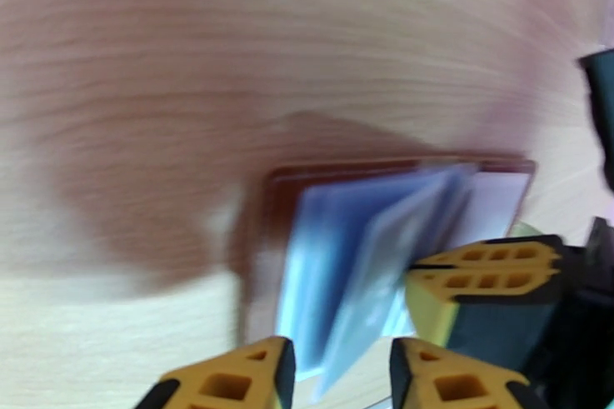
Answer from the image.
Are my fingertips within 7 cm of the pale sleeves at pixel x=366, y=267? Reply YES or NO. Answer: YES
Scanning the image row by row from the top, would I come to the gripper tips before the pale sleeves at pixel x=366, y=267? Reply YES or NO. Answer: NO
